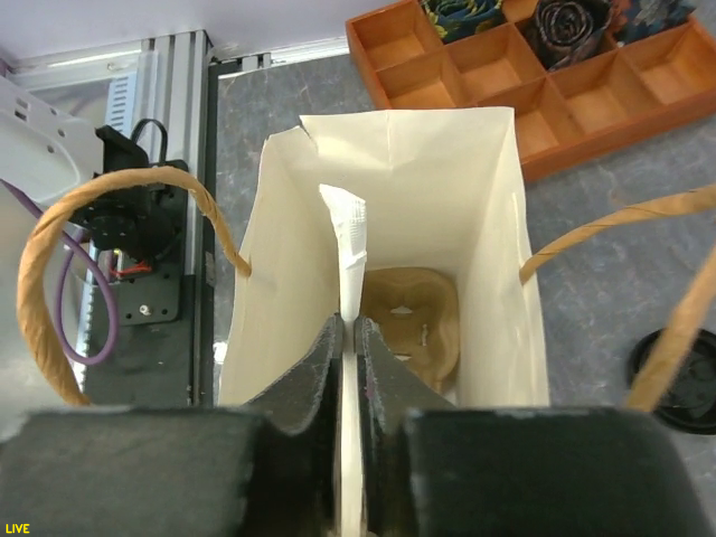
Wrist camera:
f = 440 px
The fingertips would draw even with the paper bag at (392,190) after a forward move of 11.0 centimeters.
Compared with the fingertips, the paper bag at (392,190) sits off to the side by 2.3 centimeters right.
